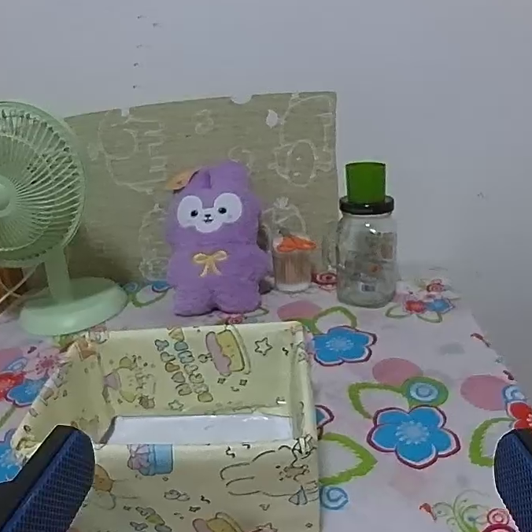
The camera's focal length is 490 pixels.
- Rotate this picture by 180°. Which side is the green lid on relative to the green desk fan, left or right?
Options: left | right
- left
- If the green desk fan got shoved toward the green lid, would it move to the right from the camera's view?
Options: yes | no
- yes
